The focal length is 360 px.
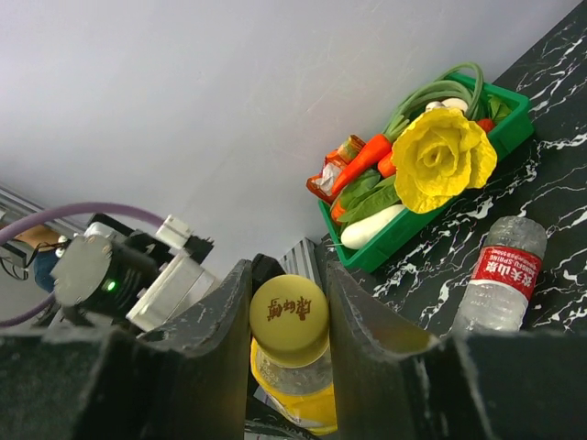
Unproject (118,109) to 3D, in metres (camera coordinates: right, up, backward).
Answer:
(-0.340, 0.218, -0.680)

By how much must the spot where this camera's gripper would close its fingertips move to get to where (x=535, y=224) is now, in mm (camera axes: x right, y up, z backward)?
(280, 19, -266)

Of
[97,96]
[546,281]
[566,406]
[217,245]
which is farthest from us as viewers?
[217,245]

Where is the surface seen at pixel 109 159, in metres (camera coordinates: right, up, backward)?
(-0.384, 0.131, -0.731)

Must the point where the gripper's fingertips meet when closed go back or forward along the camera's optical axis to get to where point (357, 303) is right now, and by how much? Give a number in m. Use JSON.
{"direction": "back", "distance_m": 0.052}

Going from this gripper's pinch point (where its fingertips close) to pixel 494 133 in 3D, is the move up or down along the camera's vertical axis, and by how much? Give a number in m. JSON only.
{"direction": "up", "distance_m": 0.150}

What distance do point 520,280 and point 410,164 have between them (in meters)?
0.204

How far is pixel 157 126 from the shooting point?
0.706 meters

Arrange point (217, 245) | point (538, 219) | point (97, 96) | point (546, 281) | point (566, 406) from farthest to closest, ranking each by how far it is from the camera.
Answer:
point (217, 245)
point (97, 96)
point (538, 219)
point (546, 281)
point (566, 406)

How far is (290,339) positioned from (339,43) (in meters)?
0.653

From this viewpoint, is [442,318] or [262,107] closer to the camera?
[442,318]

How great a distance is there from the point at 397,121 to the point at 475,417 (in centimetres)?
69.3

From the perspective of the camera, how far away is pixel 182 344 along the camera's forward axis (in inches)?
2.71

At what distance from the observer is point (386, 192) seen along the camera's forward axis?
24.99 inches

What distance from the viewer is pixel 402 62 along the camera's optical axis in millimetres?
682

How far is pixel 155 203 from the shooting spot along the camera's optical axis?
2.616ft

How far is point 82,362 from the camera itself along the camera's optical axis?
35 millimetres

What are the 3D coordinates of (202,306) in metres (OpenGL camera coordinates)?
(-0.025, -0.022, -0.096)

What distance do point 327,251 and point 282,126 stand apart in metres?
0.285

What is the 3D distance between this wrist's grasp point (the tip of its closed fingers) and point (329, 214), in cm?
60.2

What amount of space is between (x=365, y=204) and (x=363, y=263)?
0.350 ft

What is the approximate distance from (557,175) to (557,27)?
331 mm

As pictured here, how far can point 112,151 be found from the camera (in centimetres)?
72.3

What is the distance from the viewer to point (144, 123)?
0.699m

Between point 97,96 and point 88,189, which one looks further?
point 88,189

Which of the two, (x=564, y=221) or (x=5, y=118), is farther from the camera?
(x=5, y=118)

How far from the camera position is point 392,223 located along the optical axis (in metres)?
0.578
